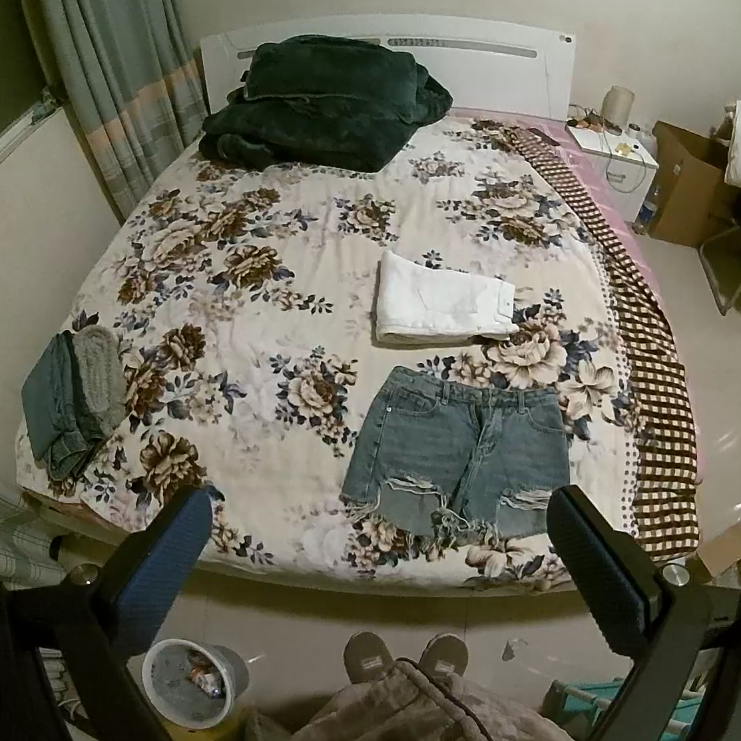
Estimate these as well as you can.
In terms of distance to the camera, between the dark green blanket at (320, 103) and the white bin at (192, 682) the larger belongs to the dark green blanket.
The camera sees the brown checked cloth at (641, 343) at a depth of 0.945 meters.
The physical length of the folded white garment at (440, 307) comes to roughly 0.356 meters.
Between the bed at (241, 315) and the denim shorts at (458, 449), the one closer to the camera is the denim shorts.
